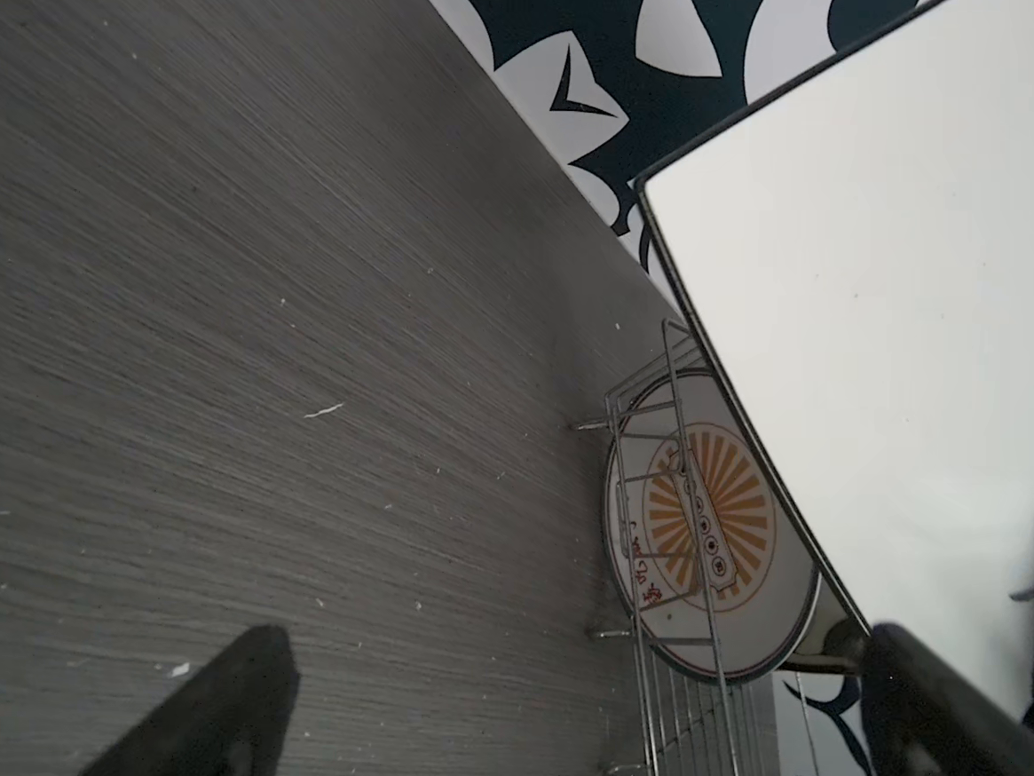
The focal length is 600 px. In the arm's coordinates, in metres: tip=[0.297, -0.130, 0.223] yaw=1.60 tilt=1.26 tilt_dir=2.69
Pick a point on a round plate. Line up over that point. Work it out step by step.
Round plate: at (755, 554)
Spot straight below the gripper: (33, 691)
Error right in the picture ≈ 0.327 m
Error up in the picture ≈ 0.075 m
Picture right, in the arm's axes = (cos(yaw), sin(yaw)) = (cos(1.60), sin(1.60)) = (-0.029, 1.000)
Picture up, in the arm's axes = (-sin(yaw), cos(yaw)) = (-1.000, -0.029)
Move = error right · picture right + error up · picture up = 0.327 · (-0.029, 1.000) + 0.075 · (-1.000, -0.029) = (-0.084, 0.325) m
Goal = tip + move = (0.297, -0.130) + (-0.084, 0.325) = (0.213, 0.195) m
Distance to move = √((-0.084)² + 0.325²) = 0.336 m
Lined up before moving (within 0.02 m)? 0.336 ≥ 0.02, so no
